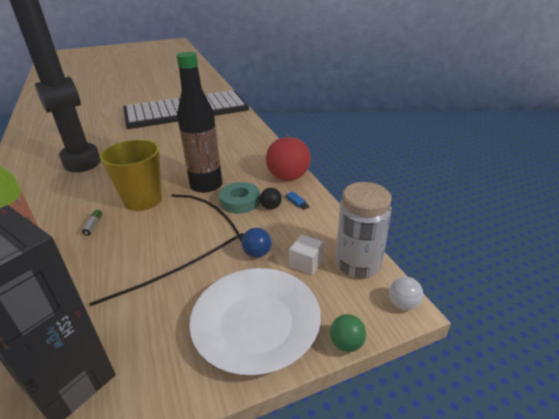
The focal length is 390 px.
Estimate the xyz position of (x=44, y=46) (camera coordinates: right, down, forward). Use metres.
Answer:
(-0.387, -0.269, 0.649)

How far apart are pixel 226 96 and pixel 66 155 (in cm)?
44.6

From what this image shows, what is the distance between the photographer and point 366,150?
2559 millimetres

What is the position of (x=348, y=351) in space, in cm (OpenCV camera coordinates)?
(7.4, 15.2, 41.9)

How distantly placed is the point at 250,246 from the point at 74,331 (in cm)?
23.5

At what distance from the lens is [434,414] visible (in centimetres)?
117.5

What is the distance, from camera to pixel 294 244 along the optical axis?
0.53 m

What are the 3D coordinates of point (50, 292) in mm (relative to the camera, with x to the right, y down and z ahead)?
(-186, 67, 323)

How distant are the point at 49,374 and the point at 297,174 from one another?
0.47 meters

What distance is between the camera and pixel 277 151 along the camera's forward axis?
2.239 feet

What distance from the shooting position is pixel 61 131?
0.73 metres

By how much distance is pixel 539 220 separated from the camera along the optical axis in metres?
1.92

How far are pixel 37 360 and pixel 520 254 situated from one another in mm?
1893

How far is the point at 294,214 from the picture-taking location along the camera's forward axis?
0.64m

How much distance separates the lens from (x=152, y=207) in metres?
0.67

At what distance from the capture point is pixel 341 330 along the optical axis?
1.358 ft

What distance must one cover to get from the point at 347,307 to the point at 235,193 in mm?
294

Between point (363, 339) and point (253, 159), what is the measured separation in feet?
1.55
